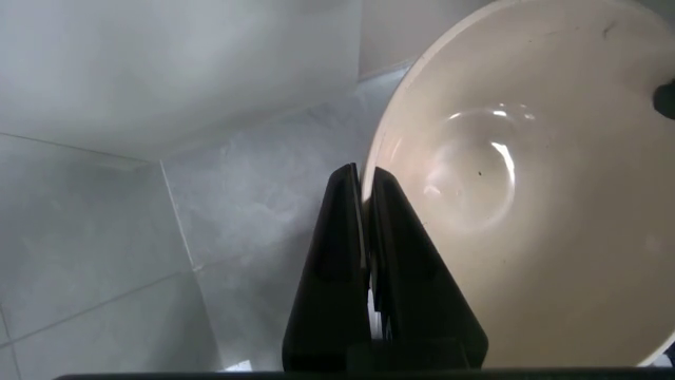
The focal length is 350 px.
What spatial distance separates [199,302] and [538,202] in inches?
27.24

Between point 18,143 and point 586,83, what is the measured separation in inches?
20.16

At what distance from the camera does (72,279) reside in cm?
42.0

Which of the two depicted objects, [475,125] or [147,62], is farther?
[147,62]

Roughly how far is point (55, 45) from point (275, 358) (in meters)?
0.658

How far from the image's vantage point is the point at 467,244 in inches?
6.82

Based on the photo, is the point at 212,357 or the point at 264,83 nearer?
the point at 264,83

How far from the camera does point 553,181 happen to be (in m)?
0.169

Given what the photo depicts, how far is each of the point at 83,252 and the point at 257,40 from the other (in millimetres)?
359

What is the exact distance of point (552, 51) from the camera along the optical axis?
13.7cm

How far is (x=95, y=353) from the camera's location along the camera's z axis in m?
0.423

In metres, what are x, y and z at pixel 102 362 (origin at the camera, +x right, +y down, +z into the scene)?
(-0.295, 0.210, 0.430)

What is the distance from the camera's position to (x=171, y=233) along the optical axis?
0.679 metres

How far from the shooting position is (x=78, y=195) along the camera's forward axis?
18.48 inches

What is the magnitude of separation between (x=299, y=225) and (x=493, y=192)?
22.54 inches

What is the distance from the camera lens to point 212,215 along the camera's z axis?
0.720 m

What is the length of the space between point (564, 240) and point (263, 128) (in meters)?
0.642

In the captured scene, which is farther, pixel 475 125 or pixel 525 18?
pixel 475 125

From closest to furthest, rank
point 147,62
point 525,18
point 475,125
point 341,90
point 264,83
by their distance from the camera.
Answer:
point 525,18
point 475,125
point 147,62
point 264,83
point 341,90

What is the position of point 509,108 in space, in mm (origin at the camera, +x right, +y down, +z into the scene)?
(83, -42, 164)

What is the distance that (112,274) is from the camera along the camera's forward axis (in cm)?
49.1

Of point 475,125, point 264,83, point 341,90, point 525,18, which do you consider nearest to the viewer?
point 525,18

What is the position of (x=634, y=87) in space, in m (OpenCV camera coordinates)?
(0.120, -0.044, 0.137)
